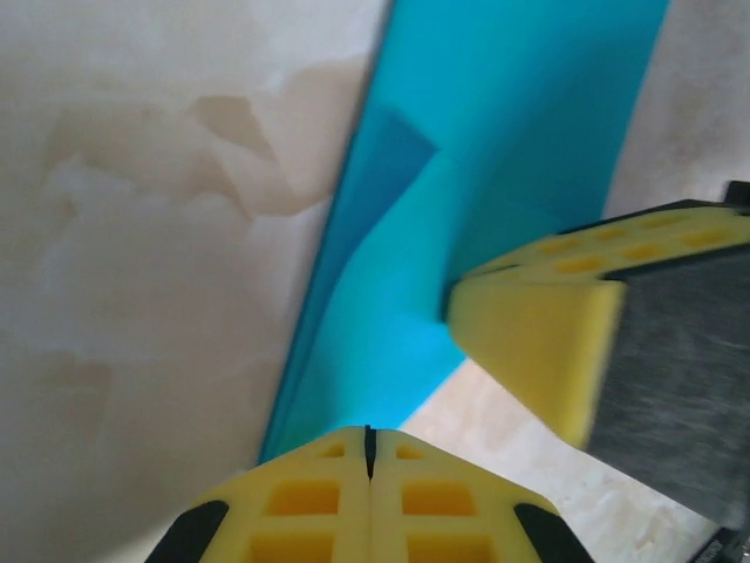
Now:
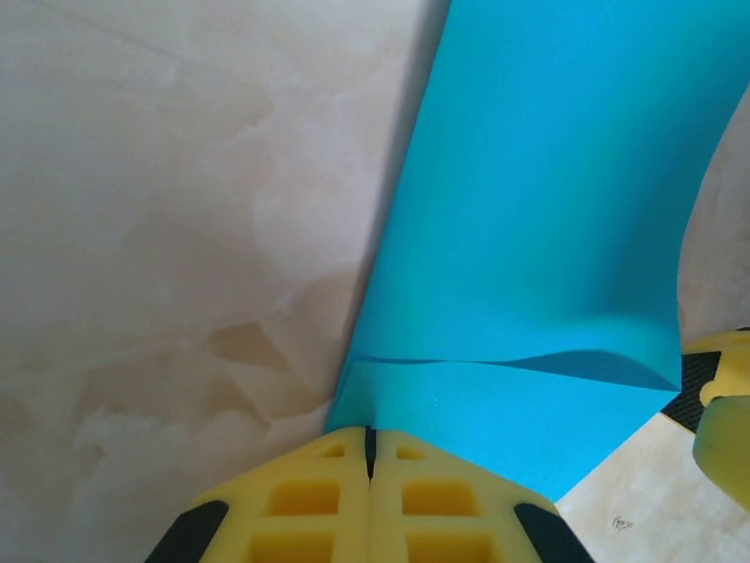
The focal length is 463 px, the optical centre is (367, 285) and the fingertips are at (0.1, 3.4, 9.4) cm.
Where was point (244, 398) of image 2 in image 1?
[229, 182]
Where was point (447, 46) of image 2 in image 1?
out of view
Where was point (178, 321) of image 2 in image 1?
[164, 75]
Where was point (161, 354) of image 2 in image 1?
[144, 110]
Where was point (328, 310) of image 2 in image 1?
[319, 105]
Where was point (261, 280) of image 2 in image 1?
[253, 52]
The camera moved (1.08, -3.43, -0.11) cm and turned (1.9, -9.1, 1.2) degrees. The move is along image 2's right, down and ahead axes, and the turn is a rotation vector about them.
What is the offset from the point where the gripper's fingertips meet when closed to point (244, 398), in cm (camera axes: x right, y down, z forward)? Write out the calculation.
In image 1: (229, 182)
Lens distortion: small
Without the rotation = (229, 182) rotated by (-1.9, 9.1, -1.2) degrees = (305, 203)
Disparity in y = 203 - 398 = -195 px
Pixels from centre = 203 - 285 = -82 px
Depth = (focal length × move down - pixels from centre × move ahead) / disparity = (463 × (-3.43) - (-82) × (-0.11)) / (-195) = (-1588.09 - 9.02) / (-195) = -1597.11 / (-195) = 8.2 cm
Right of the camera = (x - centre x) × depth / focal length = (244 - 367) × 8.2 / 463 = -2.2 cm
Down from the camera = (y - centre y) × depth / focal length = (398 - 285) × 8.2 / 463 = 2.0 cm
Offset = (right, down, depth) - fingertips = (-2.2, 2.0, 8.2) - (0.1, 3.4, 9.4) = (-2.3, -1.4, -1.2) cm
Is that point where the fingertips would close? maybe
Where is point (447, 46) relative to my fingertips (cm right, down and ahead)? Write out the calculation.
In image 1: out of view, so can't triangulate
Depth ≈ 8.4 cm
Right of the camera = (x - centre x) × depth / focal length = (447 - 367) × 8.4 / 463 = 1.5 cm
Down from the camera = (y - centre y) × depth / focal length = (46 - 285) × 8.4 / 463 = -4.3 cm
Offset = (right, down, depth) - fingertips = (1.5, -4.3, 8.4) - (0.1, 3.4, 9.4) = (1.4, -7.7, -1.0) cm
Is that point where the fingertips would close? no
